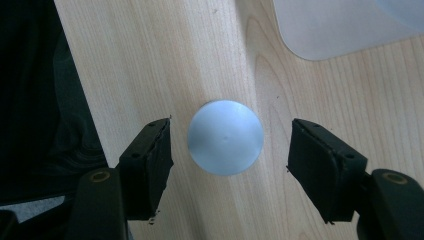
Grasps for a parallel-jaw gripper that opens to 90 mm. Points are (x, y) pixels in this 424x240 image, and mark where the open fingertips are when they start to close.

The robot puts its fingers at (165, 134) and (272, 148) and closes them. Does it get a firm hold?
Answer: Yes

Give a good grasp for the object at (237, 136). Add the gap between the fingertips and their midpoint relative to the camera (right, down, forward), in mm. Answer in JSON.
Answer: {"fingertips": [[178, 151], [264, 109]], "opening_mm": 63, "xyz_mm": [6, 7, 142]}

